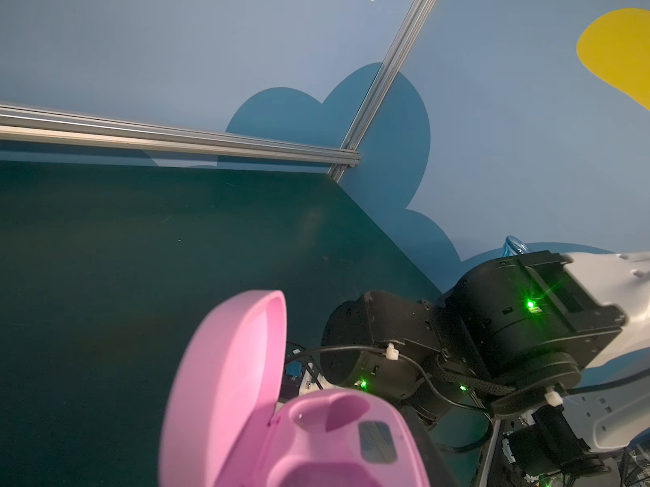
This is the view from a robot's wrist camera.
What's the 3D distance the spot at pixel (x=180, y=141) to the spot at pixel (x=225, y=56)? Use meters.

roughly 0.158 metres

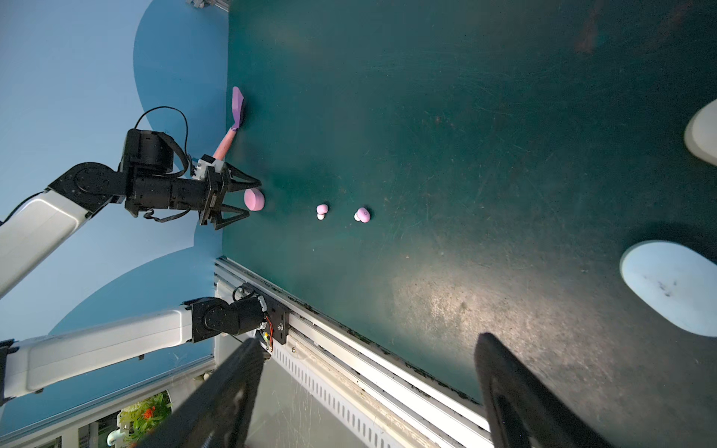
What's the 3D distance the spot at pixel (x=305, y=362) to the spot at pixel (x=322, y=93)? Use meters.

roughly 0.455 metres

